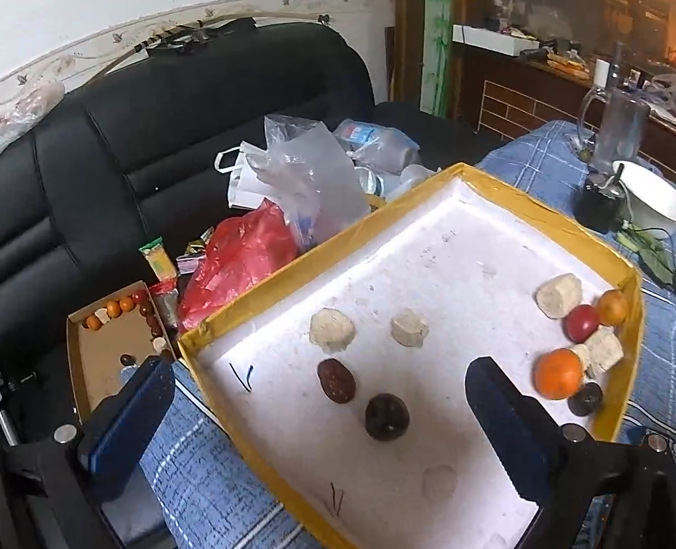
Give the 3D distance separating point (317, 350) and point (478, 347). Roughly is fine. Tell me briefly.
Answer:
Just about 114 millimeters.
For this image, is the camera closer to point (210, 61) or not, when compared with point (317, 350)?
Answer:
no
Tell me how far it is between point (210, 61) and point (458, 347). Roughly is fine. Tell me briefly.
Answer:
Just about 875 millimeters.
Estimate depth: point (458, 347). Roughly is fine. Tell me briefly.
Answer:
Its depth is about 232 millimeters.
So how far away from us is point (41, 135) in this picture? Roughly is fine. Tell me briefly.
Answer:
497 millimeters.
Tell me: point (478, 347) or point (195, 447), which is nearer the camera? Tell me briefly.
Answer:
Point (195, 447) is nearer the lens.
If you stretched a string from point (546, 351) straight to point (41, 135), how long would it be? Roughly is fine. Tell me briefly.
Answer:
About 910 millimeters apart.
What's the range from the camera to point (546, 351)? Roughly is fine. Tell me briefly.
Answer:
Around 228 millimeters.
